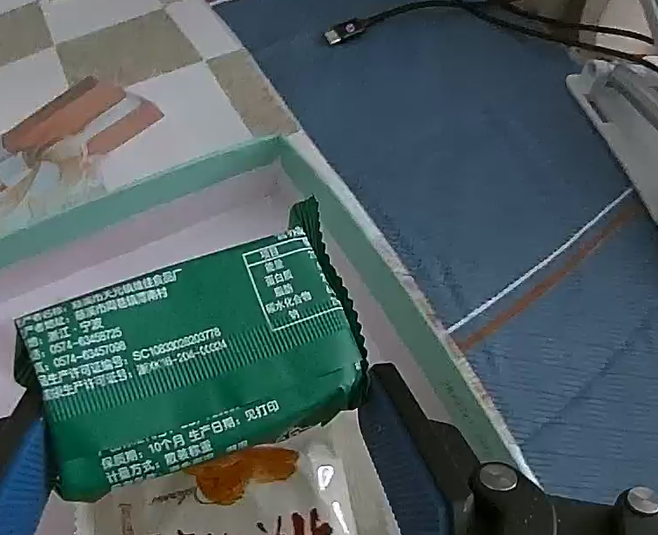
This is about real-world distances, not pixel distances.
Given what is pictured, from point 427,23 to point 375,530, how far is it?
0.260 m

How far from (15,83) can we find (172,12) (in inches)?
3.76

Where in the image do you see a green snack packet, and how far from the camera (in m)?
(195, 364), 0.100 m

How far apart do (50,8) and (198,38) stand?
0.106 metres

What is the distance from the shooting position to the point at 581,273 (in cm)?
20.5

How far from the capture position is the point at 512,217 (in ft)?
0.707

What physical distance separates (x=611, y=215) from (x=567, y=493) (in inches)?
4.94

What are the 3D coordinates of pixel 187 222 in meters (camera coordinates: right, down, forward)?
(-0.051, -0.016, 0.188)

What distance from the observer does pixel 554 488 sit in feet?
0.525

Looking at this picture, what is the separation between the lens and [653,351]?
0.190 metres

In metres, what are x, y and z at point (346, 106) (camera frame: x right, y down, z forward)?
(0.010, -0.073, 0.238)

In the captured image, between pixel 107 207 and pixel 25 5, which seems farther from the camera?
pixel 25 5

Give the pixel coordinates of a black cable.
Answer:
(456, 7)

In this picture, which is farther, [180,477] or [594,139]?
[594,139]

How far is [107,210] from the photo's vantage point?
16.6 centimetres

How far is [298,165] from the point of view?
182 mm

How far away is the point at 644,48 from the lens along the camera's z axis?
0.849 feet

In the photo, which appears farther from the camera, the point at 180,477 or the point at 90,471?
the point at 180,477

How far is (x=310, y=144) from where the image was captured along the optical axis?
0.221 metres
